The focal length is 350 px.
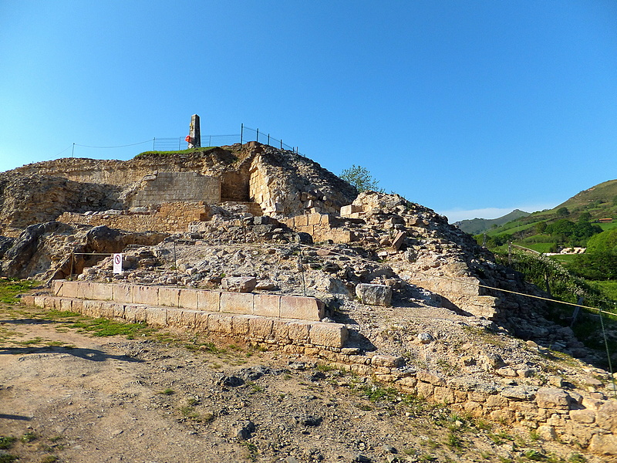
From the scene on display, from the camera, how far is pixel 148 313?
7.21 meters

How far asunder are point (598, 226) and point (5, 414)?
73.6m

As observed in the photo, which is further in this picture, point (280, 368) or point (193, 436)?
point (280, 368)

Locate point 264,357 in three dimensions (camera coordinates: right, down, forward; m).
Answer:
(-0.69, 1.97, 5.47)

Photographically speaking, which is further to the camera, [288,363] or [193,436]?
[288,363]

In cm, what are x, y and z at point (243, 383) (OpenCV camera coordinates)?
(-85, 198, 455)

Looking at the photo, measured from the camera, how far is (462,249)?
9.59 m

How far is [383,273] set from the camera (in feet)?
26.0

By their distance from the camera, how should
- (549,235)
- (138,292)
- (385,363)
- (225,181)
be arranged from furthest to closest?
(549,235) → (225,181) → (138,292) → (385,363)

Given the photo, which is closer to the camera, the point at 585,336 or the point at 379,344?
the point at 379,344

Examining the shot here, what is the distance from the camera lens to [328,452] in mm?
3260

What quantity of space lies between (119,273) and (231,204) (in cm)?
964

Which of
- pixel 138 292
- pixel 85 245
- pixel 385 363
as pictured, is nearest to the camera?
pixel 385 363

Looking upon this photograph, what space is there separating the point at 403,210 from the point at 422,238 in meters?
1.62

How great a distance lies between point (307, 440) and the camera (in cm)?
345

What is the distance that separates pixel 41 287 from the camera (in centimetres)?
1081

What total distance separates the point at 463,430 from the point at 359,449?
1.29 metres

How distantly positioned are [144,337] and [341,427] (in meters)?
4.25

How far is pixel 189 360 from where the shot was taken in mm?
5273

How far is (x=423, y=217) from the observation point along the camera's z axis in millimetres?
10781

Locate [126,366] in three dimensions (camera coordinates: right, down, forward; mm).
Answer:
(-2584, 1917, 4965)

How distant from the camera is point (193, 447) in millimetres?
3180

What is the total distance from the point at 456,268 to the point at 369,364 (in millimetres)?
4276
